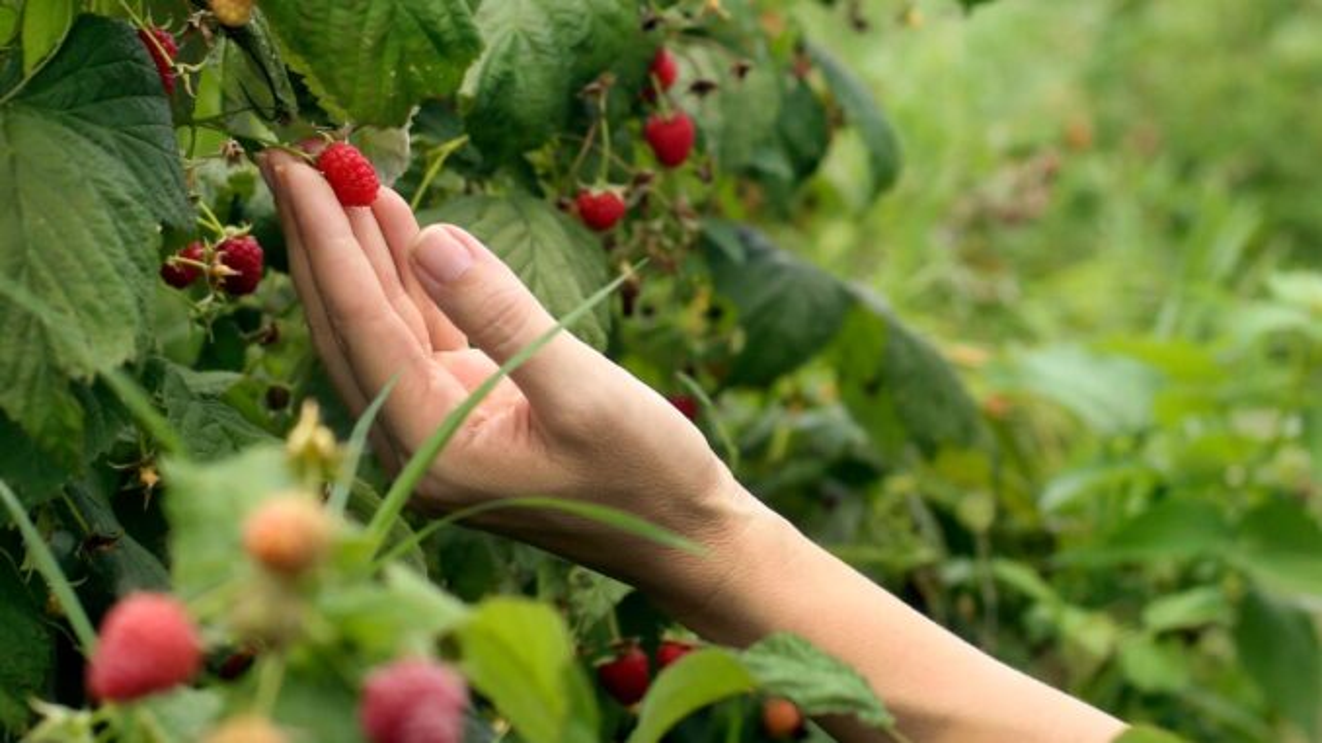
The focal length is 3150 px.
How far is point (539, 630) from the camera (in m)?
0.57
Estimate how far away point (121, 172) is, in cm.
72.0
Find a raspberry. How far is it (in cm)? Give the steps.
Pixel: (143, 648)
Edge pixels: (92, 693), (186, 611)
Size in the image = sqrt((186 - 92)^2 + (693 - 611)^2) = 125 px
True size ≈ 2.1 cm
Distance = focal length * true size / size in the image = 3150 * 2.1 / 125 = 52.9 cm
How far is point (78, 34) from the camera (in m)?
0.73
